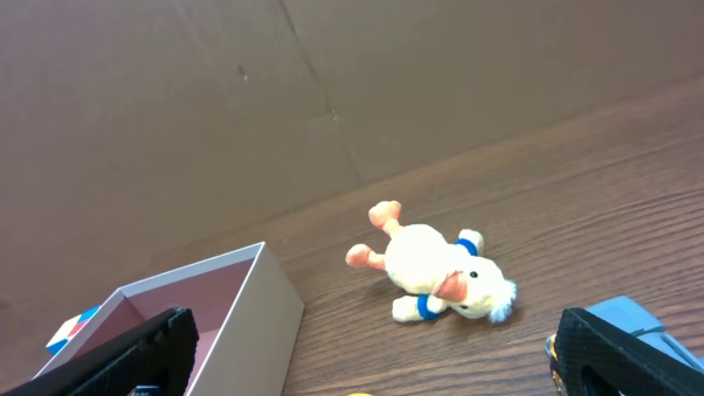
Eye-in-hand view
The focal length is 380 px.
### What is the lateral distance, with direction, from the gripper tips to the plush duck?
right by 0.056 m

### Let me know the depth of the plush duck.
0.326 m

